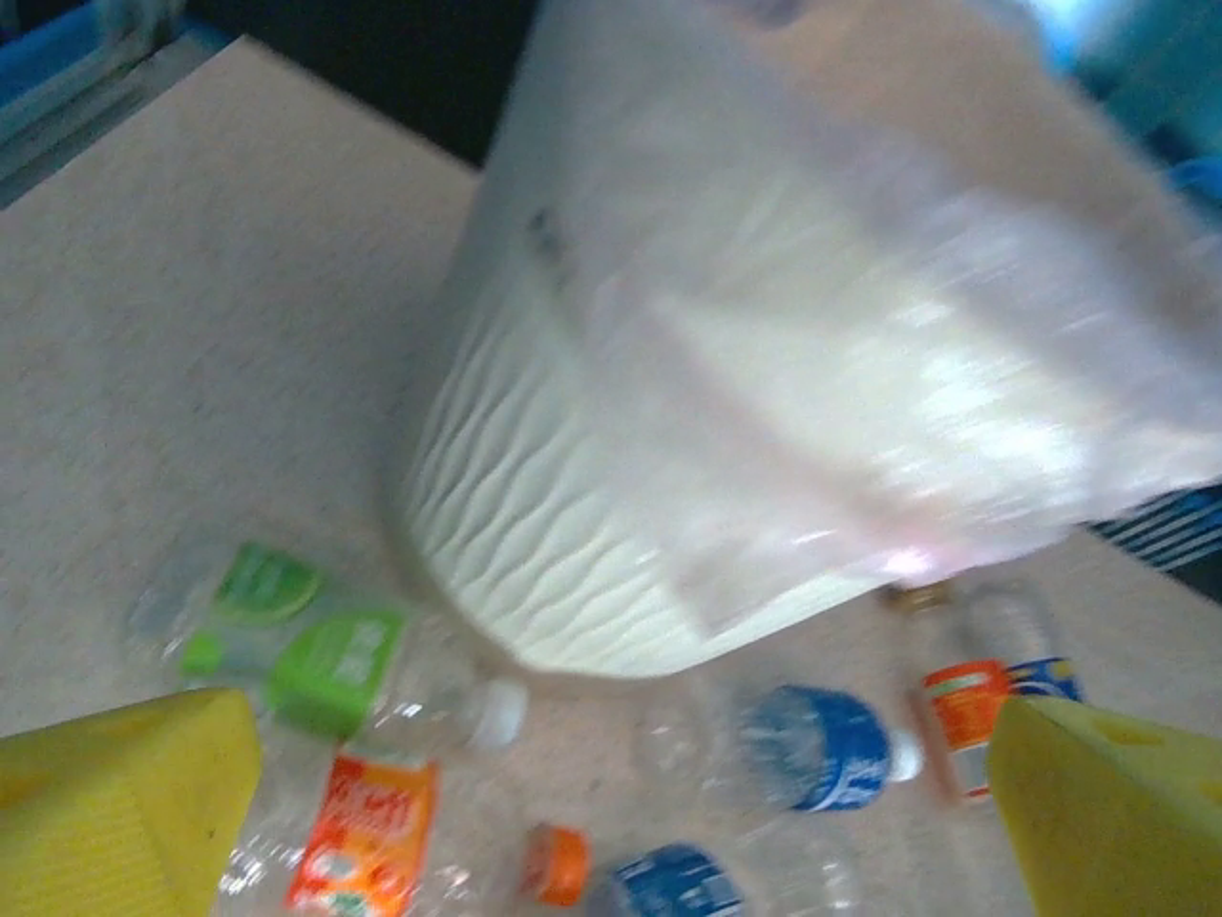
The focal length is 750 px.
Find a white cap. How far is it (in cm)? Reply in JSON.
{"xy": [506, 698], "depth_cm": 32.8}
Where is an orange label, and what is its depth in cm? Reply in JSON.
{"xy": [363, 860], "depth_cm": 26.1}
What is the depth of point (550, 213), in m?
0.197
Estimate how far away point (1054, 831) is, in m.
0.080
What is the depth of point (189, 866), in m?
0.080
